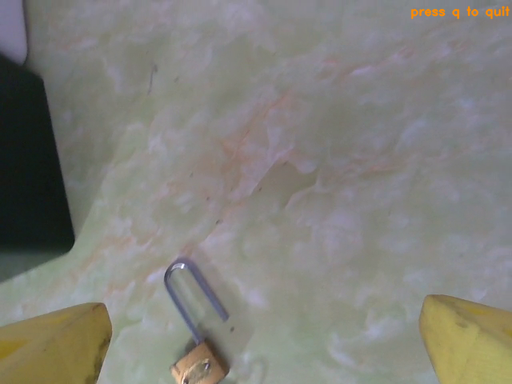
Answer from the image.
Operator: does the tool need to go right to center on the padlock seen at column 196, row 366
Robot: No
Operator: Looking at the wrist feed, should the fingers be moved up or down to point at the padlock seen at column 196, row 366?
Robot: down
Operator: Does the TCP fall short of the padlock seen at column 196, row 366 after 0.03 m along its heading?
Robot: Yes
